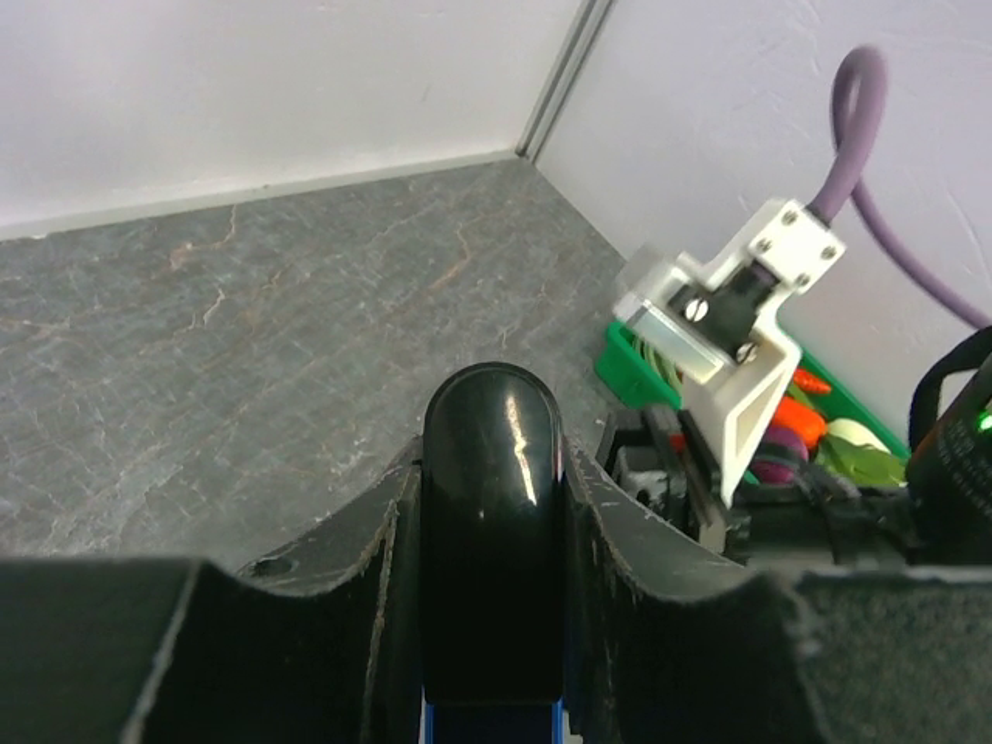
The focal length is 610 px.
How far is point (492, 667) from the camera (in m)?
0.11
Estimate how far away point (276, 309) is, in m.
0.54
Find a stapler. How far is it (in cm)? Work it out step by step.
Pixel: (489, 558)
Opposite edges: (492, 363), (492, 704)
Span in the image = 704 - 363 = 341 px
Actual span ~ 6.4 cm
Depth = focal length * actual span / span in the image = 610 * 6.4 / 341 = 11.4 cm
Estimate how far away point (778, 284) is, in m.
0.16
